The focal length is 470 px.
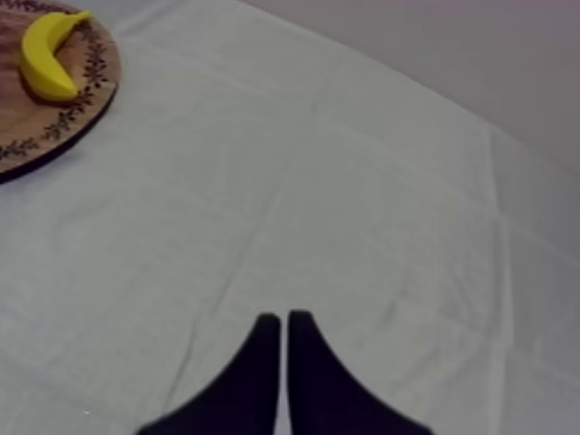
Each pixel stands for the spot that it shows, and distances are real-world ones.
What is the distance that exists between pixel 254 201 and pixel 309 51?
0.949 feet

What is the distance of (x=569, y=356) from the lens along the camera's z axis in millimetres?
331

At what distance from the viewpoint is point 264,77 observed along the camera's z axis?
1.652 feet

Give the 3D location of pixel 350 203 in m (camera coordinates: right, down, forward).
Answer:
(0.052, -0.012, 0.396)

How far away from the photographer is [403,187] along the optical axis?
0.435 m

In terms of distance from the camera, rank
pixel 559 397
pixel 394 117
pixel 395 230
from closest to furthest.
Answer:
pixel 559 397, pixel 395 230, pixel 394 117

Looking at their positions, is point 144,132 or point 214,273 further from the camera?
point 144,132

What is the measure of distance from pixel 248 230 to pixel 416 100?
0.330m

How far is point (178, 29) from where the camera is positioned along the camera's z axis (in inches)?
20.85

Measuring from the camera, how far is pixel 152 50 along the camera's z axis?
0.485 metres

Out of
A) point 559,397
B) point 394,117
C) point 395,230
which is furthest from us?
point 394,117

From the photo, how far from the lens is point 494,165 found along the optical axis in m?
0.516

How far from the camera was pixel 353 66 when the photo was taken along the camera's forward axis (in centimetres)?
57.6

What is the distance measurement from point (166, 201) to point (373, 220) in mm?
171

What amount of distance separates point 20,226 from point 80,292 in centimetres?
7.6

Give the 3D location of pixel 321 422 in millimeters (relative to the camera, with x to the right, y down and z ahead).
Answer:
(4, 28, 60)

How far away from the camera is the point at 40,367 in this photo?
0.778ft

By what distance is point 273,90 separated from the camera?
488 millimetres

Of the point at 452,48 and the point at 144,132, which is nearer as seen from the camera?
the point at 144,132

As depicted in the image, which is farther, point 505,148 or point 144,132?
point 505,148

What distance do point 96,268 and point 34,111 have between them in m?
0.184

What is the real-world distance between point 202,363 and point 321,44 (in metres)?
0.467

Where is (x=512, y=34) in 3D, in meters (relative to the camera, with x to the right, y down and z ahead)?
(0.286, -0.239, 0.519)
